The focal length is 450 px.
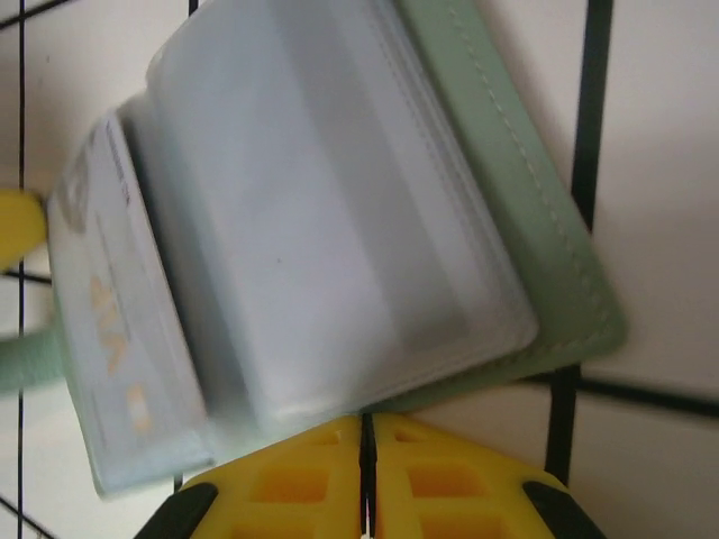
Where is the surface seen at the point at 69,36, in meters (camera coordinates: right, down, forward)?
(-0.101, -0.083, 0.153)

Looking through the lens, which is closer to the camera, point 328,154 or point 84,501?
point 328,154

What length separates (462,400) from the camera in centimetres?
8.6

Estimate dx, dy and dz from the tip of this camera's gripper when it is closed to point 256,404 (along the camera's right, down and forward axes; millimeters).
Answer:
(-25, -5, 7)

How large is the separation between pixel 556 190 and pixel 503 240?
0.01 m

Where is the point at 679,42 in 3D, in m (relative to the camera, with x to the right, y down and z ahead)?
(0.048, -0.035, 0.066)

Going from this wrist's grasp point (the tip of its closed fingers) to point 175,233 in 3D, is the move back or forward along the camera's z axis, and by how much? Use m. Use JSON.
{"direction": "forward", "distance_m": 0.021}

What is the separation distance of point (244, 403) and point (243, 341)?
15 millimetres

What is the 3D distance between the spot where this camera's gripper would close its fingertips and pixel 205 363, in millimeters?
45

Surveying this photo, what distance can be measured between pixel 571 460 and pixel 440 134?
2.42 inches

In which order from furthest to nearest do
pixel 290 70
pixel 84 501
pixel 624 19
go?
pixel 84 501
pixel 290 70
pixel 624 19

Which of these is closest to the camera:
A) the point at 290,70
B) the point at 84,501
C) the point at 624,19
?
the point at 624,19

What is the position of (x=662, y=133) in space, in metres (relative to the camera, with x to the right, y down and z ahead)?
(0.047, -0.022, 0.068)

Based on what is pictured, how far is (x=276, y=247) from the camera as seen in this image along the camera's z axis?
0.09m

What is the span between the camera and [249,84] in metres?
0.10

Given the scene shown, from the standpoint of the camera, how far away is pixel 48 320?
16.7cm

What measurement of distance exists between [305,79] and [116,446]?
0.11 m

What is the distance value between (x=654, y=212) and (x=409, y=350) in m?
0.05

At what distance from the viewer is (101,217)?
0.392 ft

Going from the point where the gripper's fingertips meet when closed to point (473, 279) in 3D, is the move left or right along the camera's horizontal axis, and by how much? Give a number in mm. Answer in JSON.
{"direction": "right", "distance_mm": 18}

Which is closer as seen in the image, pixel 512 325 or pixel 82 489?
pixel 512 325

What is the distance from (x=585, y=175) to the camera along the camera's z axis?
7.3 centimetres

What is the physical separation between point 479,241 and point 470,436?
38mm

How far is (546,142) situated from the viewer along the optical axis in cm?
7.6

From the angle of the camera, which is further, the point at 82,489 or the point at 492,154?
the point at 82,489

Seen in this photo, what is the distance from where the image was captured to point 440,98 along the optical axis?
0.275ft

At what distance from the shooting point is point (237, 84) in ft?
0.32
